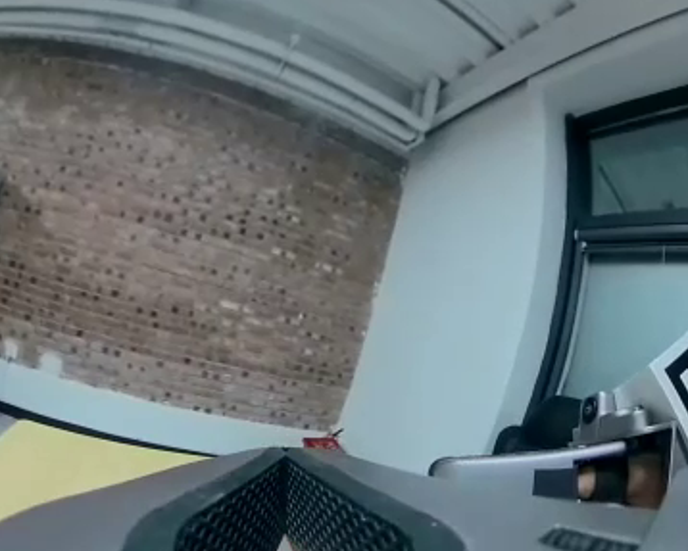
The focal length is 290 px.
### How far off is point x=335, y=406 from whoever took this picture? In m, please. Leave out the unit.
1.97

### How far off is point x=496, y=179 from whoever took this picture? In m, please. Leave out the unit.
1.48

### How far off is point x=346, y=306 from whoever took this picture? In m, please. Leave out the unit.
2.01

### How far off is point x=533, y=285 from whoever took this picture? In m, please. Leave out the unit.
1.16

